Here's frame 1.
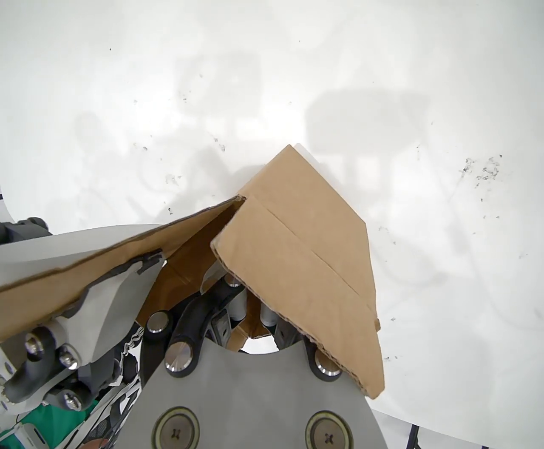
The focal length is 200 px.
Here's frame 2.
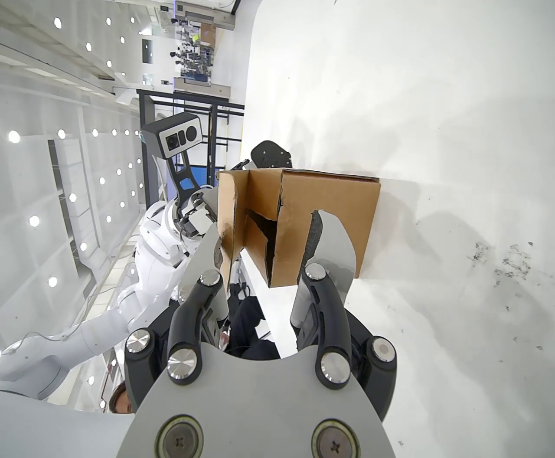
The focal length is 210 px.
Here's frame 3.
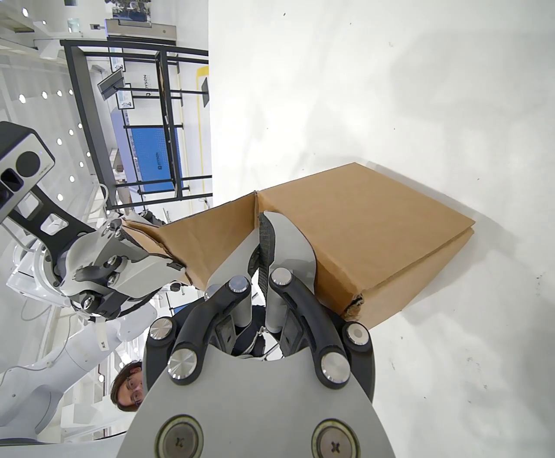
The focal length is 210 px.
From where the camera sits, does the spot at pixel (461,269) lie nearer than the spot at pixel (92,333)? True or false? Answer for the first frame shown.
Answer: False
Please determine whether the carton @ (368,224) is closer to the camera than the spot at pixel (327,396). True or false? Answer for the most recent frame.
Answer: False
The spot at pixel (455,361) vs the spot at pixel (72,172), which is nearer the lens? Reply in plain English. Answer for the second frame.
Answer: Depth-wise, of the spot at pixel (455,361) and the spot at pixel (72,172), the nearer is the spot at pixel (455,361).
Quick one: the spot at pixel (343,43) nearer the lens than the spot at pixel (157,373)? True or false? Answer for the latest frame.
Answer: False
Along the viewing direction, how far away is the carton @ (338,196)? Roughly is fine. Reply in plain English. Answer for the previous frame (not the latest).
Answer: The carton @ (338,196) has a depth from the camera of 0.14 meters.
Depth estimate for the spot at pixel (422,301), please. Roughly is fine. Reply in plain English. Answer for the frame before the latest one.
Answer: The spot at pixel (422,301) is at a depth of 0.12 meters.
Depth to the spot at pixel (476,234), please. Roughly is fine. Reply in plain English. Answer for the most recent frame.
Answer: The z-distance from the camera to the spot at pixel (476,234) is 0.10 meters.
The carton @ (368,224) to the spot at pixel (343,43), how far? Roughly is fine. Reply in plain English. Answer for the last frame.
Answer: The actual distance between the carton @ (368,224) and the spot at pixel (343,43) is close to 0.15 meters.
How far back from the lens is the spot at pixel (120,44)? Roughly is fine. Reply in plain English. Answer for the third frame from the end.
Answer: The picture puts the spot at pixel (120,44) at a depth of 0.16 meters.
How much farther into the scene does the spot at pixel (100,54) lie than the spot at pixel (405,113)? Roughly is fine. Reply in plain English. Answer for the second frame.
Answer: Relative to the spot at pixel (405,113), the spot at pixel (100,54) is further back by 3.92 meters.
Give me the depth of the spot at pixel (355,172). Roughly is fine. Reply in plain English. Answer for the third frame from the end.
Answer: The z-distance from the camera to the spot at pixel (355,172) is 0.15 meters.
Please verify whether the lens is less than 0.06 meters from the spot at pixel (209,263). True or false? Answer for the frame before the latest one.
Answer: False
